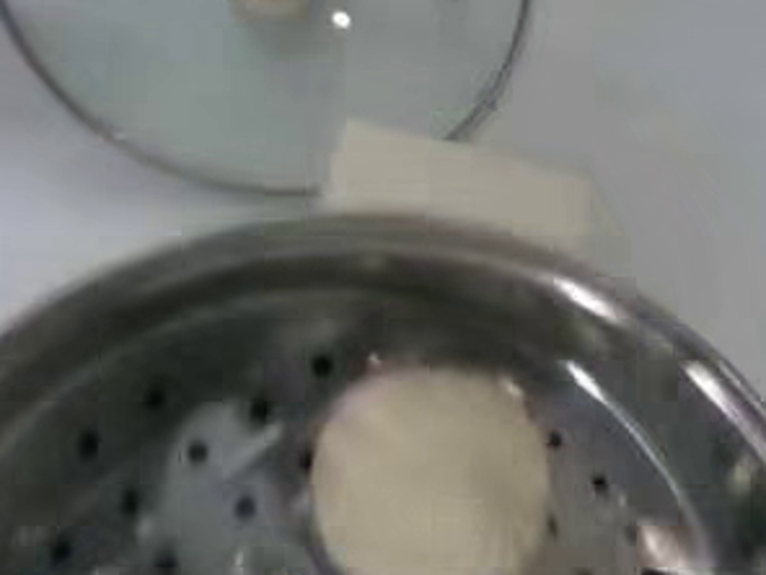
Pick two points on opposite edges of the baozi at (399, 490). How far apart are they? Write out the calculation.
Physical span: about 7.5 cm
Edges: (311, 490), (549, 490)
Span in pixels = 549 - 311 = 238 px
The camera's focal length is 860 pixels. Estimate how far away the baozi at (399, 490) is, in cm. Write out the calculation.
Distance = focal length * physical span / span in pixels = 860 * 7.5 / 238 = 27.1 cm
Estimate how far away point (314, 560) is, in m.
0.281
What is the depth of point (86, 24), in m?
0.431
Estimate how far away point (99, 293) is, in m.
0.203
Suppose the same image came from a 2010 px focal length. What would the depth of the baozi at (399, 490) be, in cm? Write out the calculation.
Distance = focal length * physical span / span in pixels = 2010 * 7.5 / 238 = 63.3 cm
